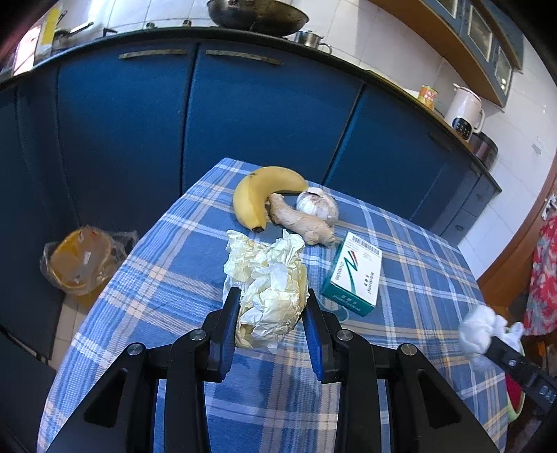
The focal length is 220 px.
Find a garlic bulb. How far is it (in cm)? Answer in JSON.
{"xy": [314, 202], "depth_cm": 25.1}
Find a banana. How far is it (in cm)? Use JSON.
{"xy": [264, 181], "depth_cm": 25.4}
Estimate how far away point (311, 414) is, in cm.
10.8
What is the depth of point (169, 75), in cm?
30.9
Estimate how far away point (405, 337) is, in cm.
17.1
